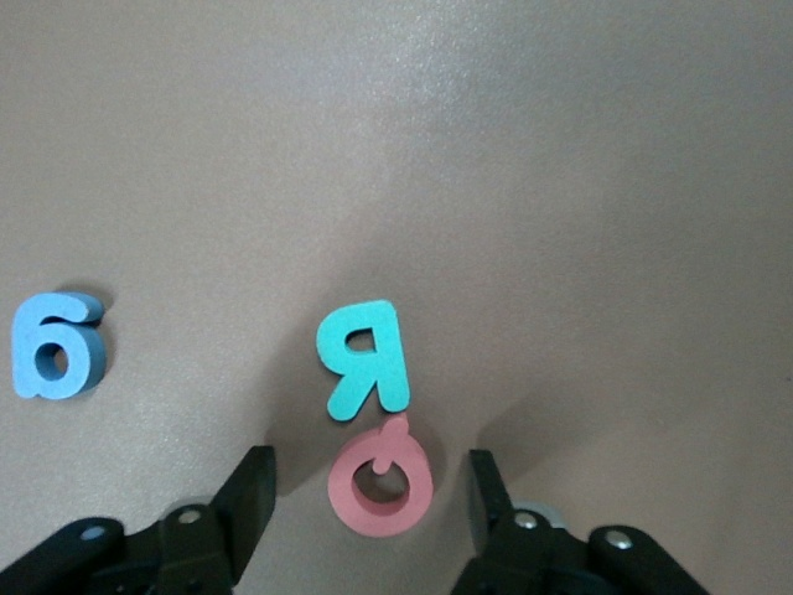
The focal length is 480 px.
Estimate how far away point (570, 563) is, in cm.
10.4
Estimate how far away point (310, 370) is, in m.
0.153
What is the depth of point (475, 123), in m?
0.147
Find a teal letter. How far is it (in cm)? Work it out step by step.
Position in the image: (378, 366)
Endpoints: (352, 306), (368, 395)
Size in pixels = √((368 − 352)² + (395 − 306)²) = 90 px
Physical size ≈ 2.7 cm
Depth = focal length × physical size ÷ size in pixels = 480 × 2.7 ÷ 90 = 14.4 cm
